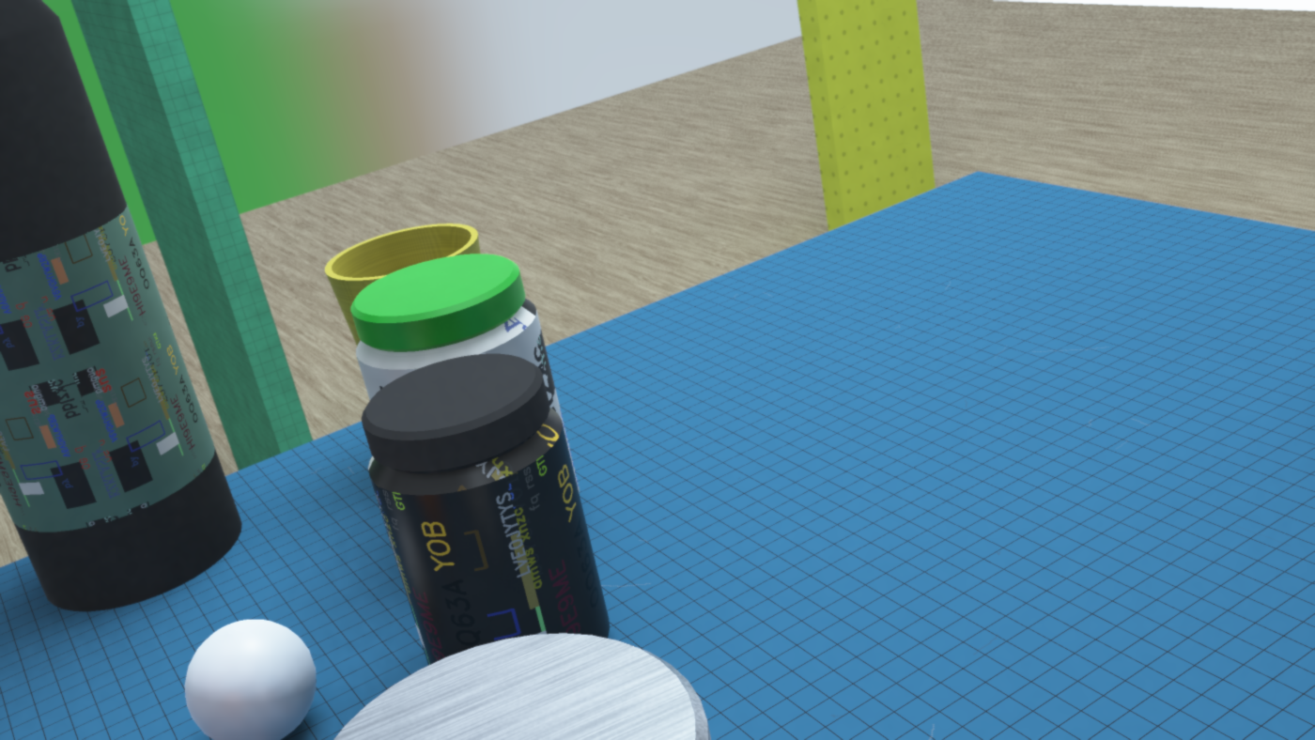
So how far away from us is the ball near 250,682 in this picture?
42.6 cm
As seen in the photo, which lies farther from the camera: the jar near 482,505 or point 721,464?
Point 721,464
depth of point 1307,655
39.4 cm
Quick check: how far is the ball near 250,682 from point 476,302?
15.7 cm
